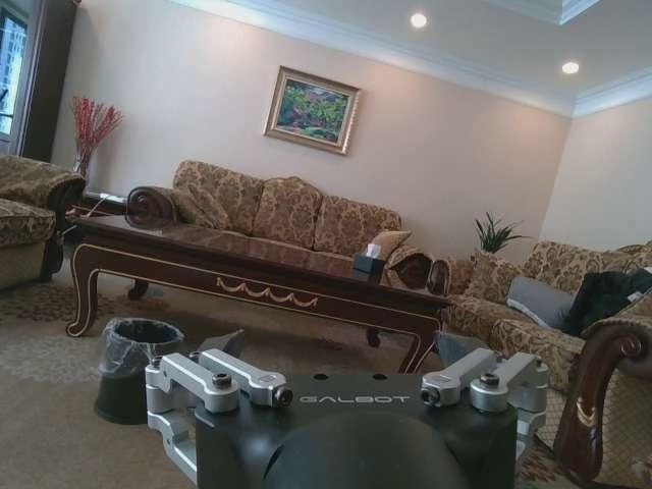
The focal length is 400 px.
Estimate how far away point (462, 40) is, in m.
3.424
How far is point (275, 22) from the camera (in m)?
3.574
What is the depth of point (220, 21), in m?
3.525
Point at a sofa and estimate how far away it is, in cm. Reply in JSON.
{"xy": [276, 218], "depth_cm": 344.0}
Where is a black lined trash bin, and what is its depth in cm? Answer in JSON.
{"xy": [133, 368], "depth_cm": 117.6}
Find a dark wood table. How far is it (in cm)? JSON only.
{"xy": [256, 276], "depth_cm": 174.6}
